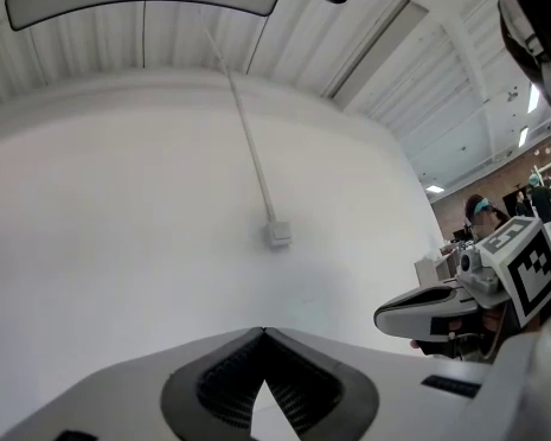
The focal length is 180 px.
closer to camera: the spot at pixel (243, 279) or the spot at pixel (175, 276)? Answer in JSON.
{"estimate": "spot at pixel (175, 276)"}

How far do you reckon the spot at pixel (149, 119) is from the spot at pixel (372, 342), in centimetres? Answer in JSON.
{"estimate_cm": 145.8}

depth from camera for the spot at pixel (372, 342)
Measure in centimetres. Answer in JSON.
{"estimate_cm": 67.8}

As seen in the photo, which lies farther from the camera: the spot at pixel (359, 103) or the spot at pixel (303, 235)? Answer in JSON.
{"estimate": "spot at pixel (359, 103)"}

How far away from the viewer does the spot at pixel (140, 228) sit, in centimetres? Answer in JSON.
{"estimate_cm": 48.7}

